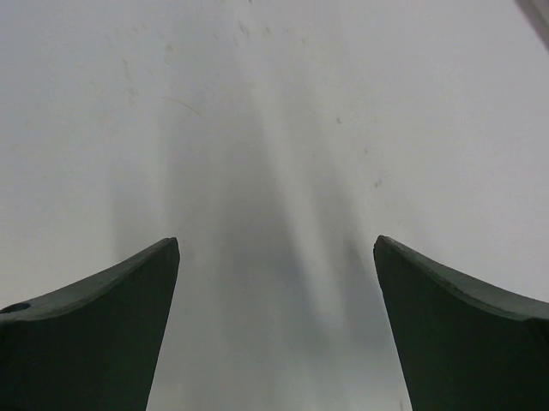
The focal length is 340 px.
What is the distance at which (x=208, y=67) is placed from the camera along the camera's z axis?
0.24 m

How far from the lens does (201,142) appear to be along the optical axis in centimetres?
22.1

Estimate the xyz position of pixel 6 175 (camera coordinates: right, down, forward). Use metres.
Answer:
(-0.190, -0.022, 0.232)

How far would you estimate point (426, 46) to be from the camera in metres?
0.22

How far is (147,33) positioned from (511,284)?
29.5 centimetres

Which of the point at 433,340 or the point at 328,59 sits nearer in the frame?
the point at 433,340

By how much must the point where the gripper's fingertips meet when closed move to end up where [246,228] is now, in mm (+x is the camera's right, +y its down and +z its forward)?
(-18, -5, 51)

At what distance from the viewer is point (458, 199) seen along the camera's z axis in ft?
0.63

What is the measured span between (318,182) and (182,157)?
0.298ft

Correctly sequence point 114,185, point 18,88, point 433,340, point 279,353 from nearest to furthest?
point 433,340
point 279,353
point 114,185
point 18,88

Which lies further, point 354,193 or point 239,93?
point 239,93

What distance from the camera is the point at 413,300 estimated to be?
0.11m

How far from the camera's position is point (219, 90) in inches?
9.14

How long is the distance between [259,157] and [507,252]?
0.15 metres

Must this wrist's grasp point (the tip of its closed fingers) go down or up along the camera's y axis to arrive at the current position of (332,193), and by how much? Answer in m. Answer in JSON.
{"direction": "up", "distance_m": 0.026}

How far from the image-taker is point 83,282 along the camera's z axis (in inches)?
3.79

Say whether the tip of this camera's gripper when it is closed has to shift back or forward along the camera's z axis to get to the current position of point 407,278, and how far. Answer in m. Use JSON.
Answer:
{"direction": "back", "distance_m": 0.038}

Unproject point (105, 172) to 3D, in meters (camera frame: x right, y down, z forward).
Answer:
(-0.116, -0.024, 0.223)

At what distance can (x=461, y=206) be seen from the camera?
0.19m

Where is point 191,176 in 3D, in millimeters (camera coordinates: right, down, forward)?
(-56, -20, 215)

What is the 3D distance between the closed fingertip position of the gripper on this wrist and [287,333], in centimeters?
6.1

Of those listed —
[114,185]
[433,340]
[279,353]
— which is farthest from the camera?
[114,185]

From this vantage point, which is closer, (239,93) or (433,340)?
(433,340)

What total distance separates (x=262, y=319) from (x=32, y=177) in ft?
0.61

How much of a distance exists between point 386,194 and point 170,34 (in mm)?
199

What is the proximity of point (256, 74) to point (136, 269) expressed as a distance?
0.17m

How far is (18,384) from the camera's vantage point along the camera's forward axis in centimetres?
6.2
